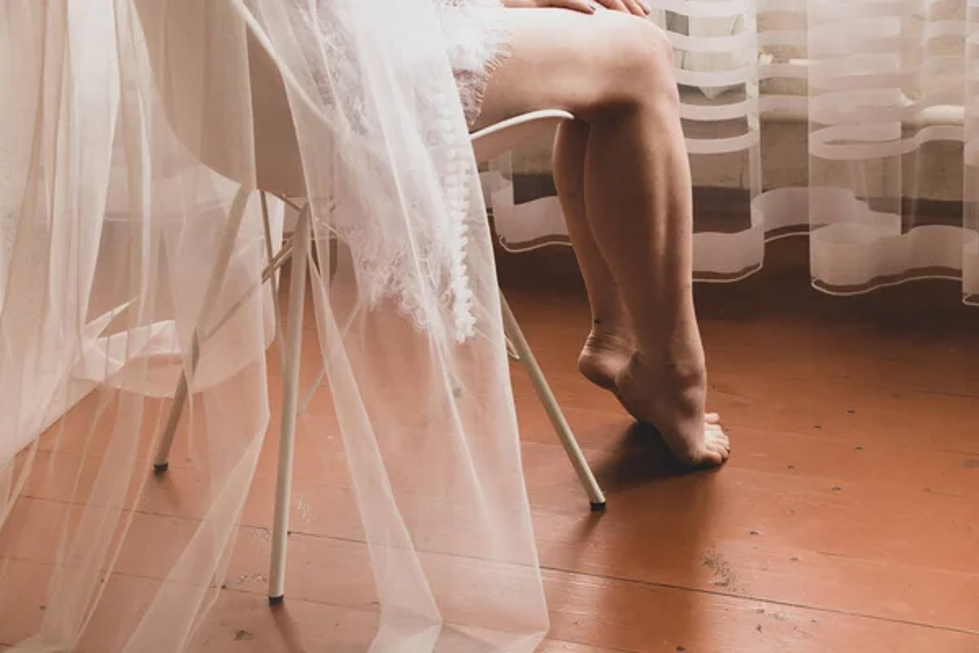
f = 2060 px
Operator: how far apart the chair leg at pixel (x=289, y=405) and the spot at pixel (x=327, y=451)
Robot: Around 0.2 feet.
Operator: Tell me if the chair leg at pixel (x=289, y=405) is beyond 4 feet from the camera.
Robot: Yes.
Operator: Guess how far the spot at pixel (x=392, y=30) is from the lens.
Robot: Around 6.6 feet.
